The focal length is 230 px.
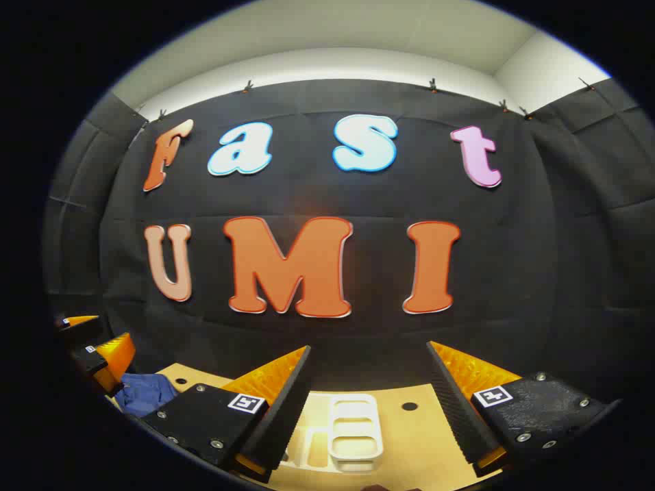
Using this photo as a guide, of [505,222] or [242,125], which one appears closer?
[505,222]

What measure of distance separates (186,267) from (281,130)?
55.6cm

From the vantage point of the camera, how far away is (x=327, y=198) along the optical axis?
0.55 meters

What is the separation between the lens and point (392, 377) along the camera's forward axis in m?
0.58

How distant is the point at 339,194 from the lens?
54.6 centimetres

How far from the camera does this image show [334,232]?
53.5 centimetres

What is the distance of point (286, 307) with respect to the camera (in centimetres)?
56.0

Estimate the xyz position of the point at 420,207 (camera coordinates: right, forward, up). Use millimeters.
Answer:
(239, 530, 114)

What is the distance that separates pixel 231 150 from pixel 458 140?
2.379 feet

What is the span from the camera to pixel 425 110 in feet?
1.84

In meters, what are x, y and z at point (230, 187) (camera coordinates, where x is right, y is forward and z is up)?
(-0.286, 0.575, 0.187)

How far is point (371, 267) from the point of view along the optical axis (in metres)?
0.54

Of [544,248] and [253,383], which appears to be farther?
[544,248]

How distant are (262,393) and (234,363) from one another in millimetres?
721

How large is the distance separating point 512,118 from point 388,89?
574 mm

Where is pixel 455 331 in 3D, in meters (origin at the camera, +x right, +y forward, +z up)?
(0.375, 0.532, -0.298)

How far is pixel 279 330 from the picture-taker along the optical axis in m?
0.58

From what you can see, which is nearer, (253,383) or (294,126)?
(253,383)

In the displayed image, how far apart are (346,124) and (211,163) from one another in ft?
1.46

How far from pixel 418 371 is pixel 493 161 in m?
0.84

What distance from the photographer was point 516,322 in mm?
487
